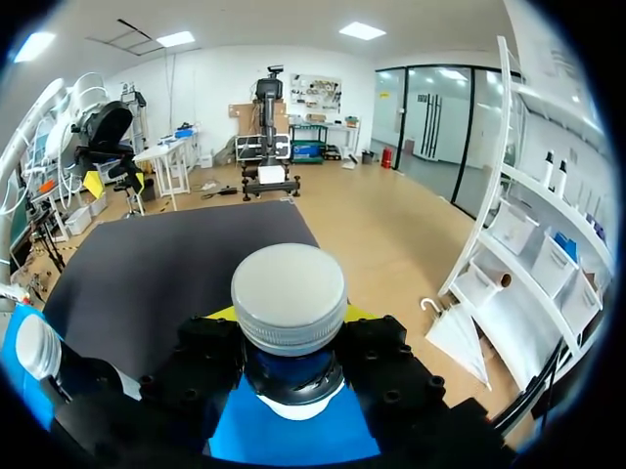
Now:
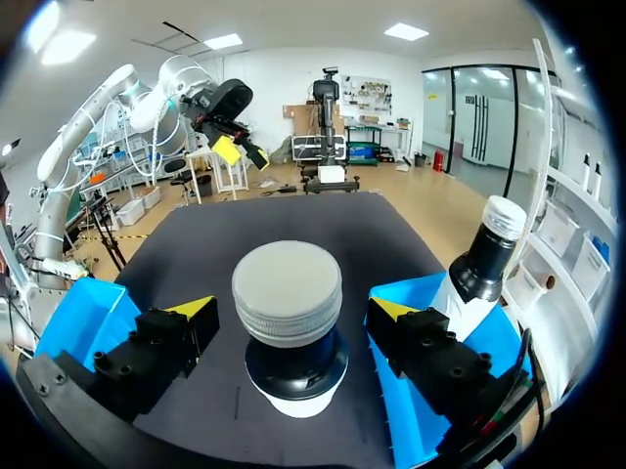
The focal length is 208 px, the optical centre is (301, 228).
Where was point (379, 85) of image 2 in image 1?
[328, 83]
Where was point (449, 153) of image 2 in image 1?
[398, 150]
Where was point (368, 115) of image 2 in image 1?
[315, 114]
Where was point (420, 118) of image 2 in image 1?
[369, 116]
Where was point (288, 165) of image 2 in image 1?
[231, 165]
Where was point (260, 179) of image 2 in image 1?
[203, 181]
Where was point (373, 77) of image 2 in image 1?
[323, 76]
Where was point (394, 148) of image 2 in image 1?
[341, 145]
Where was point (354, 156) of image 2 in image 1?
[299, 155]
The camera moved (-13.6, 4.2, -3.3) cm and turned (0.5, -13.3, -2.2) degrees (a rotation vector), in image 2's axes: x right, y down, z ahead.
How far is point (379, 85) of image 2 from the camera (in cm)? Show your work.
Same point in image 1: (328, 83)
Lens distortion: too large to triangulate
Estimated depth ≈ 330.0 cm
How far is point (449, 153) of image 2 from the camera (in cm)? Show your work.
Same point in image 1: (398, 150)
Lens distortion: too large to triangulate
Estimated depth ≈ 312.5 cm
